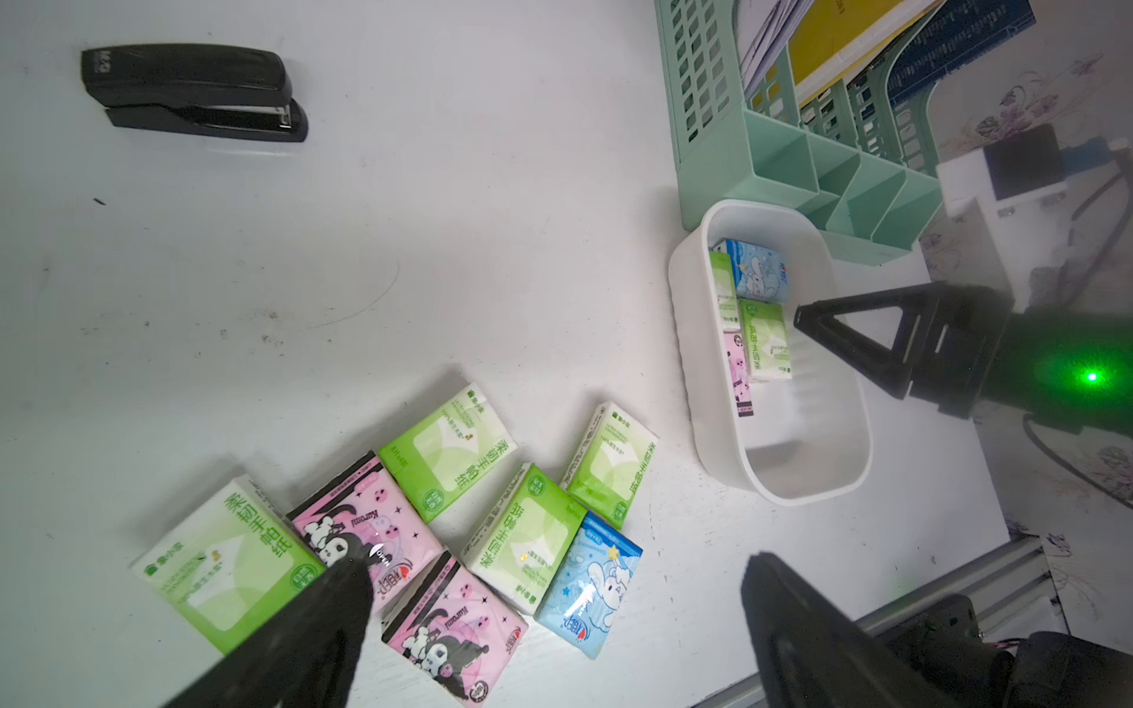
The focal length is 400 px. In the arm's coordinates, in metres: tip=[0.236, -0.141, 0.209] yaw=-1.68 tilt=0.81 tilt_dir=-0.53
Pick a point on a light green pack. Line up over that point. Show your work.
Light green pack: pixel (458, 443)
Spot straight below the gripper: (450, 503)
Error right in the picture ~ 0.002 m
Error up in the picture ~ 0.034 m
Picture right, in the arm's axes = (cos(yaw), sin(yaw)) = (cos(-1.68), sin(-1.68)) = (-0.109, -0.994)
Picture up, in the arm's axes = (-sin(yaw), cos(yaw)) = (0.994, -0.109)
Move = error right * picture right + error up * picture up = 0.002 * (-0.109, -0.994) + 0.034 * (0.994, -0.109) = (0.034, -0.006) m
Target = tip + move = (0.236, -0.141) + (0.034, -0.006) = (0.270, -0.147) m
Length of the move = sqrt(0.034**2 + (-0.006)**2) = 0.035 m
Lined up before the move (within 0.02 m)? 0.035 >= 0.02, so no
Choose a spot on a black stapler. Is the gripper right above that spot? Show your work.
Black stapler: pixel (198, 89)
Spot straight below the gripper: (450, 503)
Error right in the picture ~ -0.165 m
Error up in the picture ~ 0.226 m
Picture right, in the arm's axes = (cos(yaw), sin(yaw)) = (cos(-1.68), sin(-1.68)) = (-0.109, -0.994)
Picture up, in the arm's axes = (-sin(yaw), cos(yaw)) = (0.994, -0.109)
Move = error right * picture right + error up * picture up = -0.165 * (-0.109, -0.994) + 0.226 * (0.994, -0.109) = (0.243, 0.139) m
Target = tip + move = (0.236, -0.141) + (0.243, 0.139) = (0.479, -0.002) m
Length of the move = sqrt(0.243**2 + 0.139**2) = 0.280 m
Lined up (within 0.02 m)? 0.280 >= 0.02, so no
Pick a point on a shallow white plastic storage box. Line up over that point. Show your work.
Shallow white plastic storage box: pixel (796, 453)
Spot straight below the gripper: (450, 503)
Error right in the picture ~ 0.329 m
Error up in the picture ~ 0.030 m
Picture right, in the arm's axes = (cos(yaw), sin(yaw)) = (cos(-1.68), sin(-1.68)) = (-0.109, -0.994)
Picture up, in the arm's axes = (-sin(yaw), cos(yaw)) = (0.994, -0.109)
Move = error right * picture right + error up * picture up = 0.329 * (-0.109, -0.994) + 0.030 * (0.994, -0.109) = (-0.006, -0.330) m
Target = tip + move = (0.236, -0.141) + (-0.006, -0.330) = (0.230, -0.471) m
Length of the move = sqrt((-0.006)**2 + (-0.330)**2) = 0.330 m
Lined up before the move (within 0.02 m)? 0.330 >= 0.02, so no
